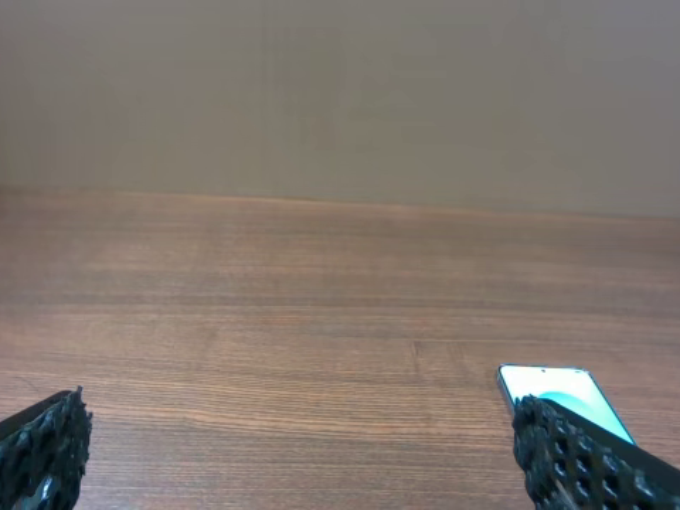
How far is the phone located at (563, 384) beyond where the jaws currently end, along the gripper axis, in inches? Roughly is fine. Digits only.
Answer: 8
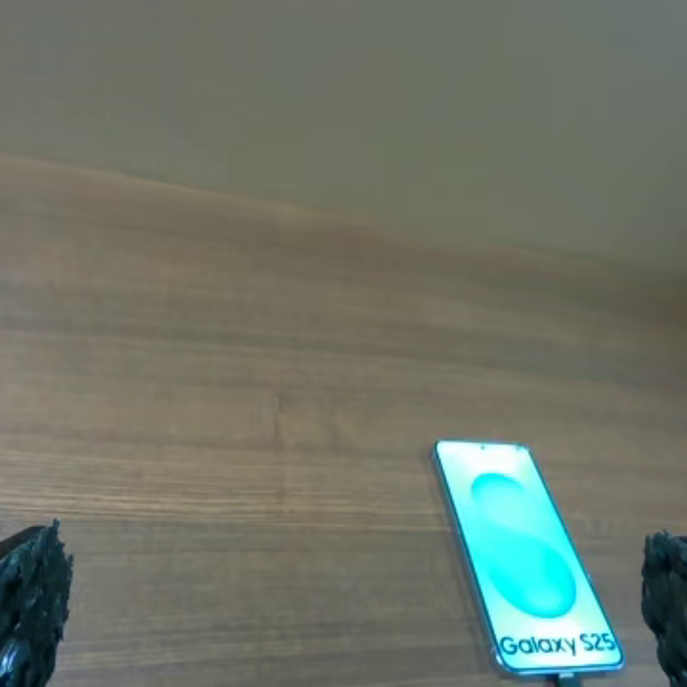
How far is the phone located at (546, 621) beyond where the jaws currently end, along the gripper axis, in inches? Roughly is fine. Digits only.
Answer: 6
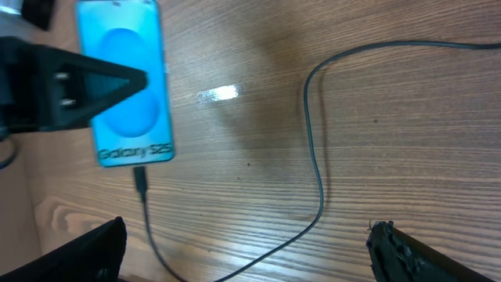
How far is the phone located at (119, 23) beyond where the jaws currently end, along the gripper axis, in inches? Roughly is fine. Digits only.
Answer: 6
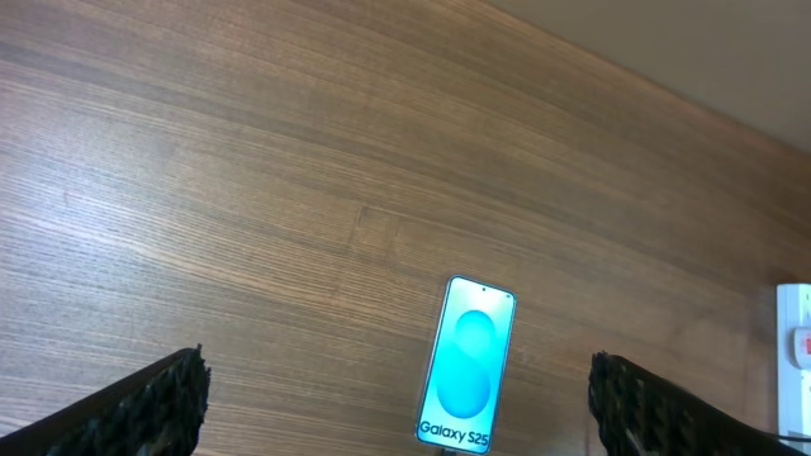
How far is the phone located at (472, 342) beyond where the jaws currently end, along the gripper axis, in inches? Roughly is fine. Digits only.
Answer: 9
